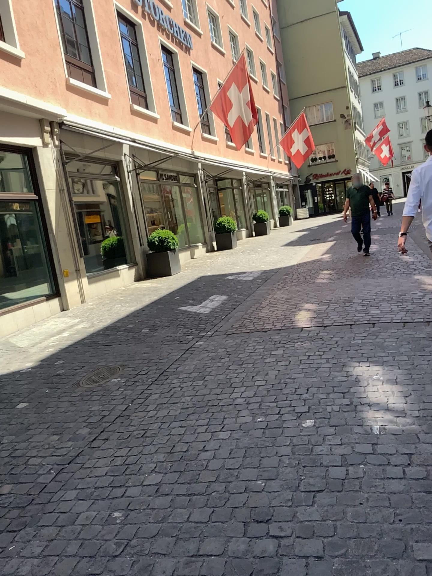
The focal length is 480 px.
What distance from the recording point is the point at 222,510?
2.12m

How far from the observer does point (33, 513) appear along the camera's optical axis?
240 cm

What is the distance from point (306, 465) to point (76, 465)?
4.39 ft

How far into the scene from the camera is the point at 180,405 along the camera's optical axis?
3453mm

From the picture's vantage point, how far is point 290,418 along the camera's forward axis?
9.59 feet

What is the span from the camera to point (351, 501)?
80.6 inches

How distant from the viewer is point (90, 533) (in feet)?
7.03

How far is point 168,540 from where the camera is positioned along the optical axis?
78.5 inches

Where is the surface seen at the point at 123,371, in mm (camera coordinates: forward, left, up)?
(4465, 863, -788)

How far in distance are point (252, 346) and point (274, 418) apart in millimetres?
1688

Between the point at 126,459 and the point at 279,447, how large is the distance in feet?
2.90

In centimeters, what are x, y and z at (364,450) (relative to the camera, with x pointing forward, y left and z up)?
(244, -75, -83)

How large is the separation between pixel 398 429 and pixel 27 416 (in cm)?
268

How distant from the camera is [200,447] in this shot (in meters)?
2.75

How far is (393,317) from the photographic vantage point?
16.1 ft

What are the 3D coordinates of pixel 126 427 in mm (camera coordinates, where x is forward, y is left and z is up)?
(3217, 607, -944)
